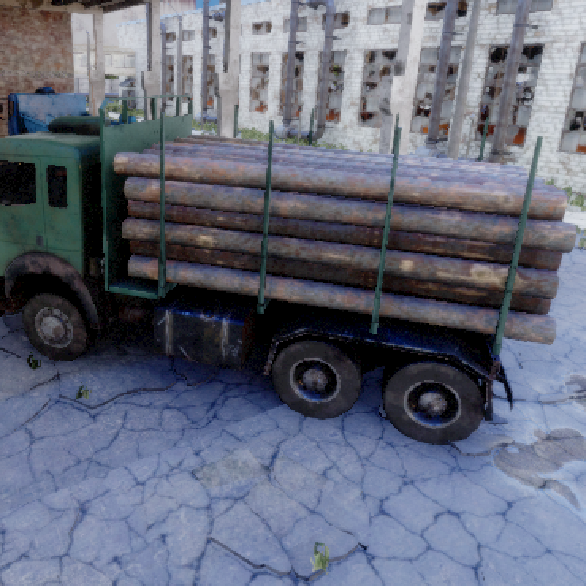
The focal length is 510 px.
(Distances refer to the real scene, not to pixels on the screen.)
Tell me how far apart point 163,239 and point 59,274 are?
207 centimetres

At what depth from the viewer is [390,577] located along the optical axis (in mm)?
5660

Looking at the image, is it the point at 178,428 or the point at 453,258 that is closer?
the point at 453,258

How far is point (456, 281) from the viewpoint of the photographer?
6376 millimetres

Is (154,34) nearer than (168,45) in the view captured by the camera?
Yes

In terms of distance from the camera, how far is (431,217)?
20.3ft

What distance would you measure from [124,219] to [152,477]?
11.8 ft

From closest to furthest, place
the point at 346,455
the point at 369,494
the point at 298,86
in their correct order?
the point at 369,494 < the point at 346,455 < the point at 298,86

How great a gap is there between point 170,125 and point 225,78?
8092 millimetres

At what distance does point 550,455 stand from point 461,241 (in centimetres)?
336

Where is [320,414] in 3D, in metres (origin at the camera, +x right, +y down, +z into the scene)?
(0.33, 1.69, 7.76)

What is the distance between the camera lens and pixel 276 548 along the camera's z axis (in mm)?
5742

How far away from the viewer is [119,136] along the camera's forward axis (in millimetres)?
6815

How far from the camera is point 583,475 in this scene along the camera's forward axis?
7.42 m

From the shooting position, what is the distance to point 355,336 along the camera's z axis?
7171 millimetres

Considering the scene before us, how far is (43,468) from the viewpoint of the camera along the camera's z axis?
247 inches

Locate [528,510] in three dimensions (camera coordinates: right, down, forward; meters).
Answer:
(2.66, 2.46, 6.74)

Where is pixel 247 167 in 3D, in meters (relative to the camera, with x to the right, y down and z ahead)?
(-0.61, -1.64, 6.33)

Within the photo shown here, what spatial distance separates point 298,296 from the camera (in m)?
6.85

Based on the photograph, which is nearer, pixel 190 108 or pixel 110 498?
pixel 110 498

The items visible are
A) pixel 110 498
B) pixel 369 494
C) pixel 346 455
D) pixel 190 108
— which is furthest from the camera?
pixel 190 108

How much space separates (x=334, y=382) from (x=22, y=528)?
4.32m

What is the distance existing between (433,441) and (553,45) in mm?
25055
